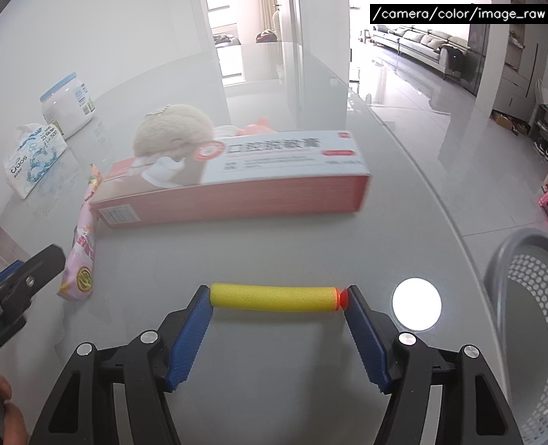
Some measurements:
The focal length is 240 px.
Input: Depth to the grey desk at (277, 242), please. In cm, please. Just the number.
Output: 15.2
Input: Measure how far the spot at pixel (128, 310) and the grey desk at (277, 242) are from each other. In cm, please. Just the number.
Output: 11.1
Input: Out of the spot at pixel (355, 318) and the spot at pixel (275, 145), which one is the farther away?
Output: spot at pixel (275, 145)
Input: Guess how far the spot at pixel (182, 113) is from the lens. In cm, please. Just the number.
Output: 16.7
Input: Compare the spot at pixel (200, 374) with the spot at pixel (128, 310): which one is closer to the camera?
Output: spot at pixel (200, 374)
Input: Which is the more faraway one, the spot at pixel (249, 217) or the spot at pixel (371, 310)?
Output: spot at pixel (249, 217)
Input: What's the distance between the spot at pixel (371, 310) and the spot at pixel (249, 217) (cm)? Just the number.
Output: 10.2
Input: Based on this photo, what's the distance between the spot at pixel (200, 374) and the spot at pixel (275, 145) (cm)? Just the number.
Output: 14.9
